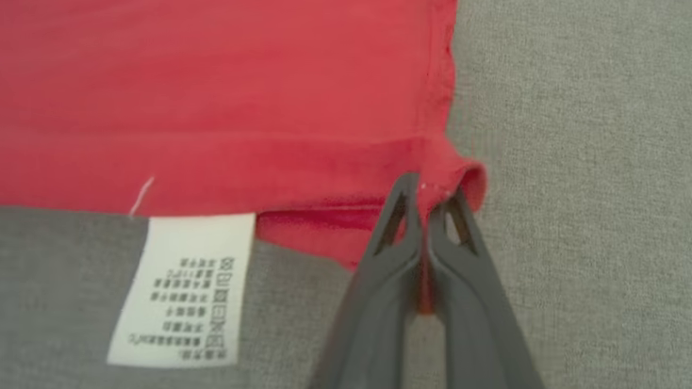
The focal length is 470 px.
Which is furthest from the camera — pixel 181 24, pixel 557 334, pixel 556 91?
pixel 181 24

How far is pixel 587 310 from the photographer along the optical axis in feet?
0.595

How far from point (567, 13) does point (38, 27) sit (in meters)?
0.287

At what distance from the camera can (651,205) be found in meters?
0.197

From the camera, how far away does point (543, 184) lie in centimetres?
20.5

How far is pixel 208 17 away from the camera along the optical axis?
250mm

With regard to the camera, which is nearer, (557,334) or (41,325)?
(557,334)

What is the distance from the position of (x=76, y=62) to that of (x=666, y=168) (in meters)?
0.293

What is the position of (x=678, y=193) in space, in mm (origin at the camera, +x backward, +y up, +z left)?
(-198, 0, -162)

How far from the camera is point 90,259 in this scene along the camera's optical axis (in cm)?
21.1

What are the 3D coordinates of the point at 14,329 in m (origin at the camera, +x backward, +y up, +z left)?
(-0.205, -0.052, 0.127)

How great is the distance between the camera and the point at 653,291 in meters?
0.181

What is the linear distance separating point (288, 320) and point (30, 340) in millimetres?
99

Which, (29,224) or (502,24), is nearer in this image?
(29,224)

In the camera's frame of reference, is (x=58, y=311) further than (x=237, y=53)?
No

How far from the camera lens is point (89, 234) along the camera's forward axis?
215 millimetres

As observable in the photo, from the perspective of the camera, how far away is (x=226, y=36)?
0.241m

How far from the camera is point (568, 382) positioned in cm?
17.2

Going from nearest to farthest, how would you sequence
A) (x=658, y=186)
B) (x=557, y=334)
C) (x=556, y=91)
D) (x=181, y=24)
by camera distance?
(x=557, y=334) < (x=658, y=186) < (x=556, y=91) < (x=181, y=24)

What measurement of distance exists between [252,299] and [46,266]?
85 mm

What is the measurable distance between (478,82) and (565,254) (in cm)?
9.9

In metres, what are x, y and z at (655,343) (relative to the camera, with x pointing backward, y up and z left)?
(-0.174, -0.064, -0.129)

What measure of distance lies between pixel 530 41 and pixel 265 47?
0.469 feet
